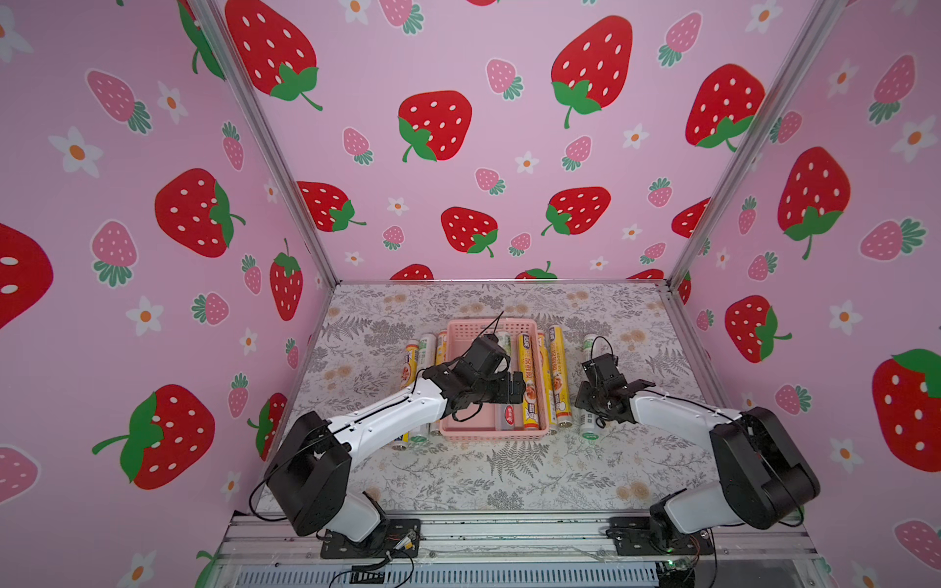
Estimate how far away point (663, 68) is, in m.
0.790
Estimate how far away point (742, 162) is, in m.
0.917
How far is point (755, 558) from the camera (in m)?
0.731
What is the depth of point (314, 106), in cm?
84.1
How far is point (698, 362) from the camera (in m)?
1.062
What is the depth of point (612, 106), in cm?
84.6
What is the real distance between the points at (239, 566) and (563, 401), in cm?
78.3
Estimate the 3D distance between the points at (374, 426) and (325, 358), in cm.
64.1
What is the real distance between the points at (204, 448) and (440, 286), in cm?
75.2
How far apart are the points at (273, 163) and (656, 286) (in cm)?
122.1
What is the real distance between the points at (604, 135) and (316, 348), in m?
0.987
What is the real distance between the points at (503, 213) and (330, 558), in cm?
94.5
